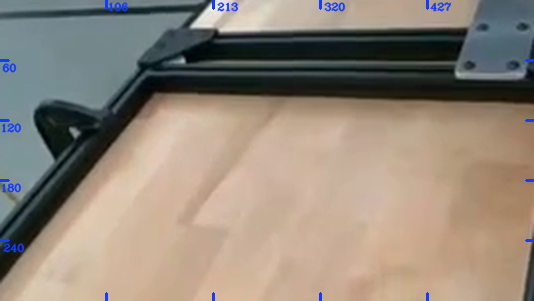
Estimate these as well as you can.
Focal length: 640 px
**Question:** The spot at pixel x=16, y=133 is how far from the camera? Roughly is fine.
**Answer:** 8 feet

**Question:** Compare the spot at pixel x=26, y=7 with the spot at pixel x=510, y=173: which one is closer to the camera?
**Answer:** the spot at pixel x=510, y=173

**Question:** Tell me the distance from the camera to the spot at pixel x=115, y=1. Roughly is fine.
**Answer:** 10 feet

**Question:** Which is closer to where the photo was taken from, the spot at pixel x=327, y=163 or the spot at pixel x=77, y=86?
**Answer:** the spot at pixel x=327, y=163

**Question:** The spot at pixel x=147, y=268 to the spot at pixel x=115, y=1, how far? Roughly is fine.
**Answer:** 9 feet

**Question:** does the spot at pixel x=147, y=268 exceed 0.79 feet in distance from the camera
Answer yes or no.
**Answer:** yes

